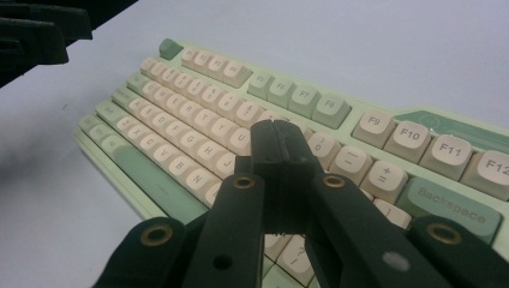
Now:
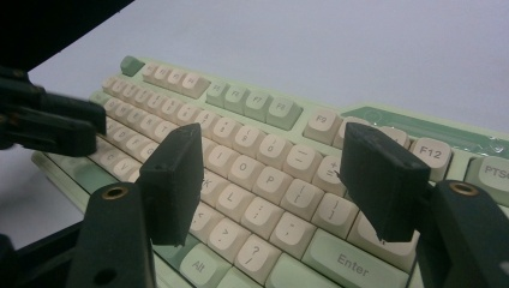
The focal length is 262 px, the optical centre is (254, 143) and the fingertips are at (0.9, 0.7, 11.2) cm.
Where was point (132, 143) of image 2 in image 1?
[172, 129]
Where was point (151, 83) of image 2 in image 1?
[190, 68]
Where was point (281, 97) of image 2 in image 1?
[329, 94]
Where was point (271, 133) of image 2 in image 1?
[318, 131]
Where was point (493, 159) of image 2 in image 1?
out of view
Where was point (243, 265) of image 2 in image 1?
[287, 265]
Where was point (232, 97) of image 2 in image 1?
[277, 90]
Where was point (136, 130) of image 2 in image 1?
[175, 115]
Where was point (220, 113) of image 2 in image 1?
[263, 105]
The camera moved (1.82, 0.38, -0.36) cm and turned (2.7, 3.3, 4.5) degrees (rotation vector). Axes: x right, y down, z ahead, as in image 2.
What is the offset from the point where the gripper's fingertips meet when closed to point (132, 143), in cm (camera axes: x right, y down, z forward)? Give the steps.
In image 1: (172, 129)
Lens distortion: small
Corrected for the turn = (172, 129) rotated by (-2.7, -3.3, -4.5) degrees = (155, 148)
Disparity in x = 155 - 132 = 23 px
Pixels from centre = 155 - 254 = -99 px
Depth = (focal length * move right - pixels from centre * move ahead) / disparity = (262 * 1.82 - (-99) * (-0.36)) / 23 = (476.84 - 35.64) / 23 = 441.2 / 23 = 19.2 cm
Right of the camera = (x - centre x) * depth / focal length = (132 - 254) * 19.2 / 262 = -8.9 cm
Down from the camera = (y - centre y) * depth / focal length = (143 - 143) * 19.2 / 262 = 0.0 cm
From the fingertips = (right, down, depth) - fingertips = (-8.9, 0.0, 19.2) - (0.9, 0.7, 11.2) = (-9.8, -0.7, 8.0) cm
Between the fingers? no
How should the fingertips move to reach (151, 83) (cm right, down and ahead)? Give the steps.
In image 1: (190, 68)
Lens distortion: small
Corrected for the turn = (190, 68) rotated by (-2.7, -3.3, -4.5) degrees = (169, 86)
Disparity in x = 169 - 151 = 18 px
Pixels from centre = 169 - 254 = -85 px
Depth = (focal length * move right - pixels from centre * move ahead) / disparity = (262 * 1.82 - (-85) * (-0.36)) / 18 = (476.84 - 30.6) / 18 = 446.24 / 18 = 24.8 cm
Right of the camera = (x - centre x) * depth / focal length = (151 - 254) * 24.8 / 262 = -9.7 cm
Down from the camera = (y - centre y) * depth / focal length = (83 - 143) * 24.8 / 262 = -5.7 cm
From the fingertips = (right, down, depth) - fingertips = (-9.7, -5.7, 24.8) - (0.9, 0.7, 11.2) = (-10.6, -6.4, 13.6) cm
Between the fingers? no
